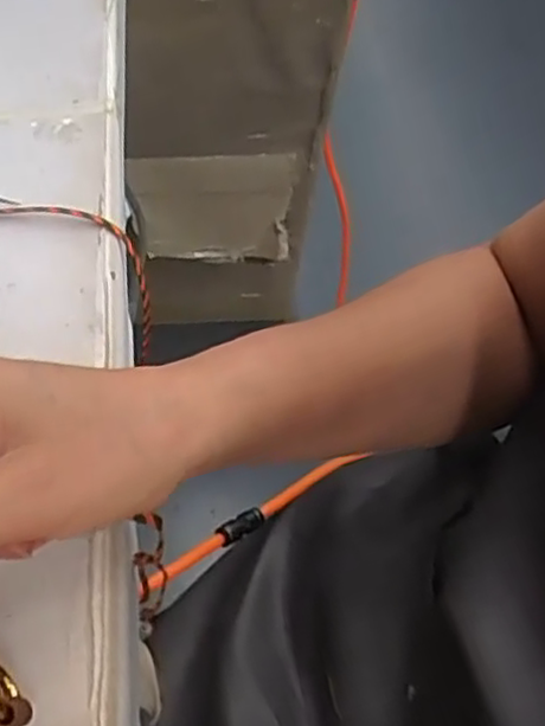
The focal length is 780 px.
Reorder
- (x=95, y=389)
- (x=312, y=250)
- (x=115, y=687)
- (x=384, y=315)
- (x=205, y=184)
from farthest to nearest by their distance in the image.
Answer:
1. (x=312, y=250)
2. (x=205, y=184)
3. (x=384, y=315)
4. (x=115, y=687)
5. (x=95, y=389)

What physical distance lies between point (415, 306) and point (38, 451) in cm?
18.7

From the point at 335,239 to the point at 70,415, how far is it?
97.3 centimetres

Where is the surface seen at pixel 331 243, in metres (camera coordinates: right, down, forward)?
(0.088, -0.182, 1.176)

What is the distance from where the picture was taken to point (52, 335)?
13.43 inches

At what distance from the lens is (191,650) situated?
552mm

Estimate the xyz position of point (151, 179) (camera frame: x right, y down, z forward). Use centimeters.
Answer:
(-14.7, -22.3, 91.8)

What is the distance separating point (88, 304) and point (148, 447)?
0.128 m

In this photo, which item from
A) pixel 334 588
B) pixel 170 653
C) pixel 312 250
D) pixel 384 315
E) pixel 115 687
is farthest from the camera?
pixel 312 250

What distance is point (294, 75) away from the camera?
818 millimetres

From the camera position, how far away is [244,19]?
74.2 cm

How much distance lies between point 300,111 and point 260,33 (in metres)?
0.122

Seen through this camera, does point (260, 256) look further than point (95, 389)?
Yes

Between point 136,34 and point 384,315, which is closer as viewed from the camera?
point 384,315

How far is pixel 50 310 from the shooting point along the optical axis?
34.6cm

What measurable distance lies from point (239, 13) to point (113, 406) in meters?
0.609

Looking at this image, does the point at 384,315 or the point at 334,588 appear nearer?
the point at 384,315

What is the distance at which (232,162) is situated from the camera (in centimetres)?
92.7

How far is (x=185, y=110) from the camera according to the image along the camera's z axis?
33.03 inches

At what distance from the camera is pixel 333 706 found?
454 millimetres

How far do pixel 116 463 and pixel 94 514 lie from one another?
0.018 meters

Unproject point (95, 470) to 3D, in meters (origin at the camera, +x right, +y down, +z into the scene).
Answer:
(-0.053, 0.032, 0.231)

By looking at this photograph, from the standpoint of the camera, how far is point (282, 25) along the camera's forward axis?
757mm
